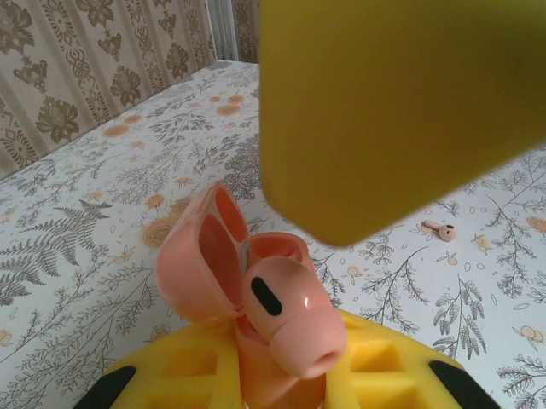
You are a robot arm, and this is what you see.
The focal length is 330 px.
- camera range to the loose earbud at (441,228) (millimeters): 313
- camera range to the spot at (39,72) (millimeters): 478
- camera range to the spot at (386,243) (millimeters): 315
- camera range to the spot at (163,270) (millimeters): 67
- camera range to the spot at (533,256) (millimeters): 292
